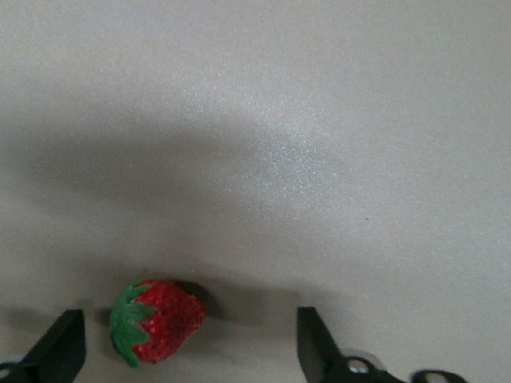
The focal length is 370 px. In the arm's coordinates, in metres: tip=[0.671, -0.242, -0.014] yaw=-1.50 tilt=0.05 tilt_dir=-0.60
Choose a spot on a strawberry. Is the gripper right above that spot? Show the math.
Strawberry: at (159, 320)
Spot straight below the gripper: (191, 318)
Offset right in the image ≈ -0.011 m
Offset up in the image ≈ 0.013 m
Image right, in the arm's axes = (cos(yaw), sin(yaw)) = (cos(-1.50), sin(-1.50)) = (0.071, -0.997)
Image up, in the arm's axes = (-sin(yaw), cos(yaw)) = (0.997, 0.071)
Move = offset right × image right + offset up × image up = -0.011 × (0.071, -0.997) + 0.013 × (0.997, 0.071) = (0.012, 0.012) m
New position = tip + move = (0.671, -0.242) + (0.012, 0.012) = (0.683, -0.230) m
Length of the move = √(0.012² + 0.012²) = 0.017 m
Lined up (within 0.02 m)? 0.017 < 0.02, so yes
